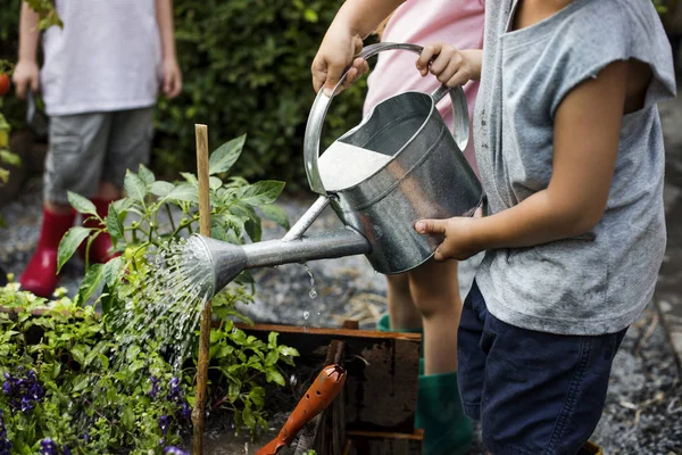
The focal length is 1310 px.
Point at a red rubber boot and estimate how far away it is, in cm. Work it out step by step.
Pixel: (47, 254)
Opposite edges: (34, 292), (59, 214)
Span in the image = √((59 − 34)² + (292 − 214)²) = 82 px
Real span ≈ 18.8 cm
Depth = focal length × real span / span in the image = 1310 × 18.8 / 82 = 300.3 cm
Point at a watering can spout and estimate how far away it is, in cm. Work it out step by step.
Pixel: (274, 254)
Opposite edges: (199, 256), (367, 242)
Span in the image = √((367 − 199)² + (256 − 242)²) = 169 px
Real span ≈ 21.6 cm
Depth = focal length × real span / span in the image = 1310 × 21.6 / 169 = 167.4 cm
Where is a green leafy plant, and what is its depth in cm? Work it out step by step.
Pixel: (181, 221)
Opposite edges: (58, 255), (283, 187)
Span in the image = √((283 − 58)² + (255 − 187)²) = 235 px
Real span ≈ 36.4 cm
Depth = focal length × real span / span in the image = 1310 × 36.4 / 235 = 202.9 cm
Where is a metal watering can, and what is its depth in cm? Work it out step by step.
Pixel: (376, 196)
Opposite edges: (210, 291), (467, 123)
Span in the image = √((467 − 210)² + (291 − 123)²) = 307 px
Real span ≈ 40.8 cm
Depth = focal length × real span / span in the image = 1310 × 40.8 / 307 = 174.1 cm
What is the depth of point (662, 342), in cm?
277.9
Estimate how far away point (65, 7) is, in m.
2.830
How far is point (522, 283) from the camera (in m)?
1.691
